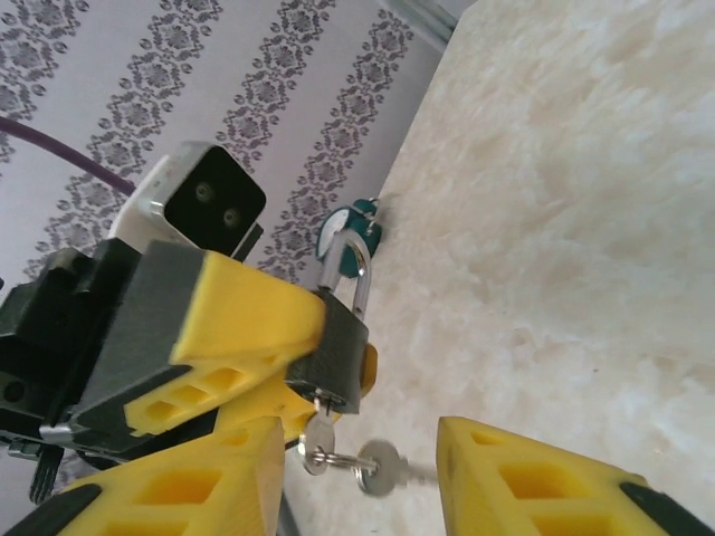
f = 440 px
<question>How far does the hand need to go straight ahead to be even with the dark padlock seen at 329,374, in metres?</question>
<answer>0.030 m</answer>
